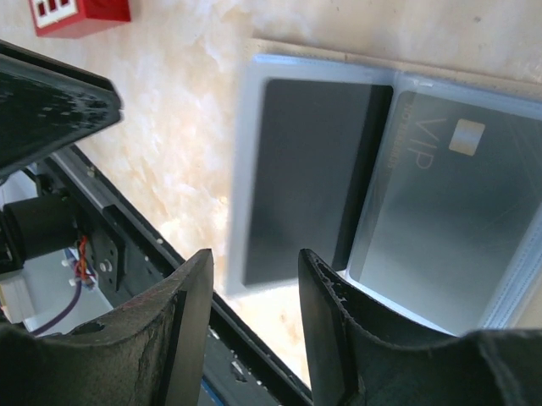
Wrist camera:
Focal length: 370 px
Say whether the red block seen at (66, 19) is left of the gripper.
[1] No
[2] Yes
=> [2]
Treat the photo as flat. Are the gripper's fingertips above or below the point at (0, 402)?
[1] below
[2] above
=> [2]
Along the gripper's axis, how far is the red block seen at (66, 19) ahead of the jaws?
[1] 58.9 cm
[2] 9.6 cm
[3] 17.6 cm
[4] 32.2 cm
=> [3]
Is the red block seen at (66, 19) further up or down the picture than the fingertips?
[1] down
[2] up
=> [2]
